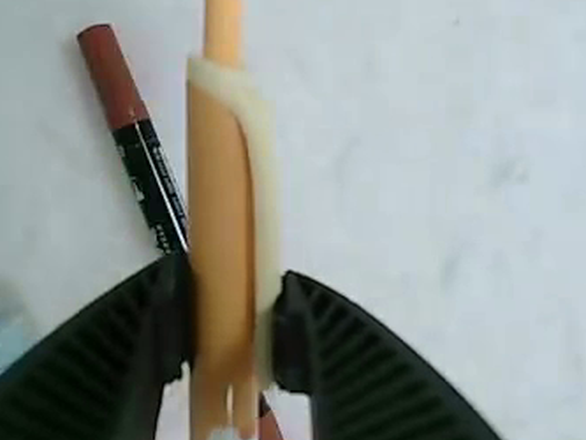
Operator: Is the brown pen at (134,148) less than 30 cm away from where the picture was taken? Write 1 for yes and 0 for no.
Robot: 1
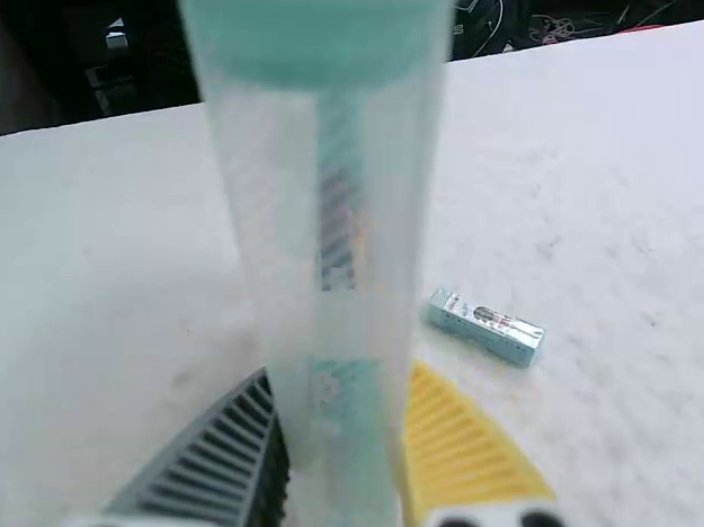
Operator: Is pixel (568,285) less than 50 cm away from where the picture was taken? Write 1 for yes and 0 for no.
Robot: 1
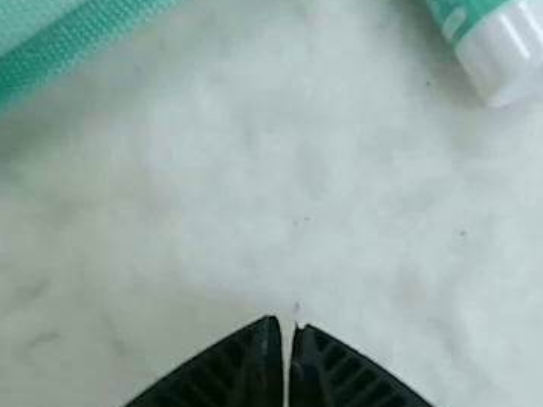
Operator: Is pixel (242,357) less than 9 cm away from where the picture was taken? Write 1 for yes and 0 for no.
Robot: 0
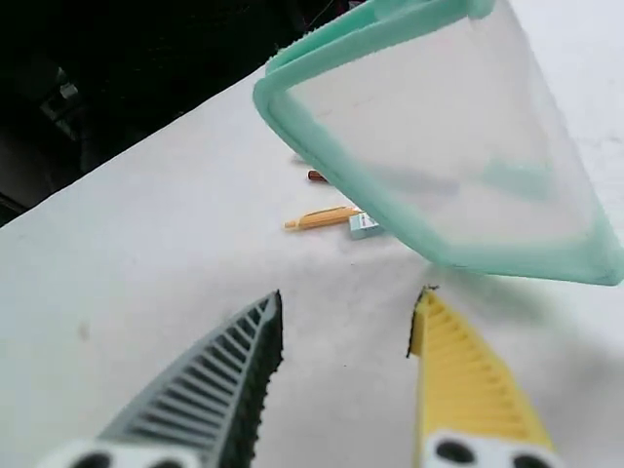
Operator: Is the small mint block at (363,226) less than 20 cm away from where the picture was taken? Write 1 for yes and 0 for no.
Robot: 0
